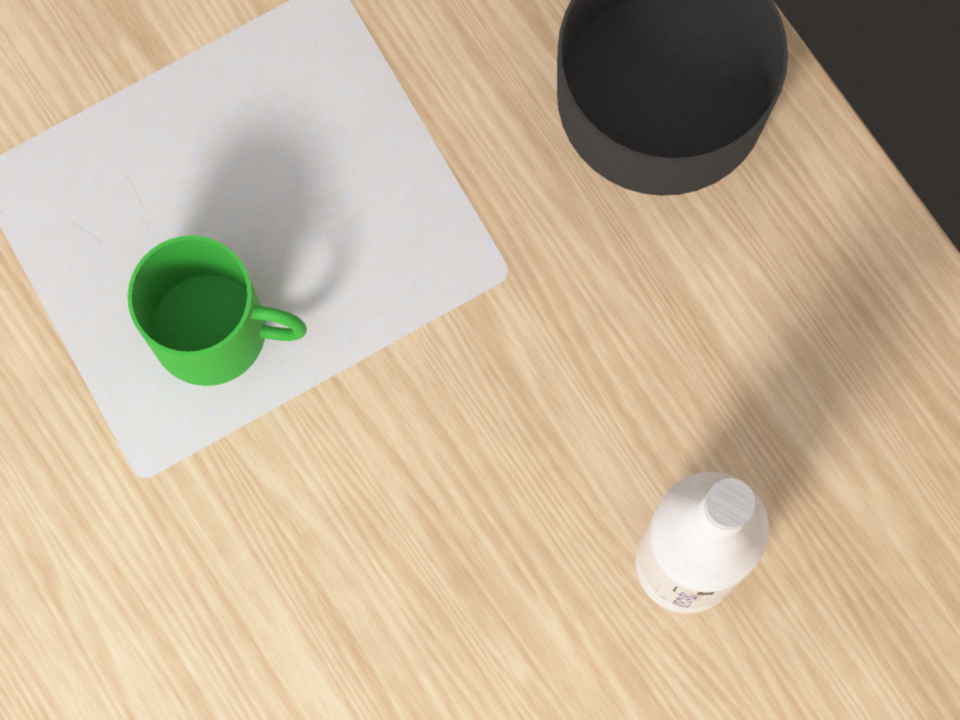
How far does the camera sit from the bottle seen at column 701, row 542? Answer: About 1.41 meters
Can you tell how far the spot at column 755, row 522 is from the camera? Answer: About 1.43 meters
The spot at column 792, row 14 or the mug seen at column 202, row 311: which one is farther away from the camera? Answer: The spot at column 792, row 14
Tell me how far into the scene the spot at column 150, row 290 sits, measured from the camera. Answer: About 1.63 meters
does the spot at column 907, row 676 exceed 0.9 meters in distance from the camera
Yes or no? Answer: Yes
